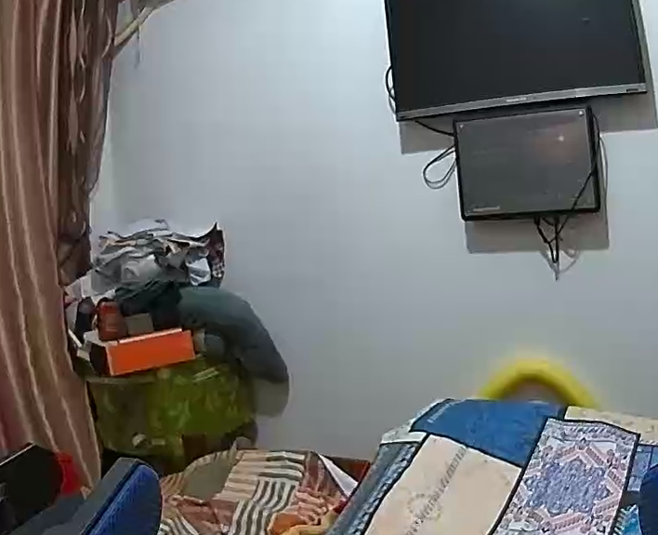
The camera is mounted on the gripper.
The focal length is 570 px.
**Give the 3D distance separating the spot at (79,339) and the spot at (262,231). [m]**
0.76 m.

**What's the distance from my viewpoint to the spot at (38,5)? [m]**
2.03 m.

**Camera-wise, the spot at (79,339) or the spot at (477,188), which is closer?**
The spot at (477,188).

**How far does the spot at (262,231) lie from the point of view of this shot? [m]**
2.03 m.

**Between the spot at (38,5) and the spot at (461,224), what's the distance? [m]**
1.95 m.

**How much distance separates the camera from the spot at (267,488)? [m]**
1.24 m.

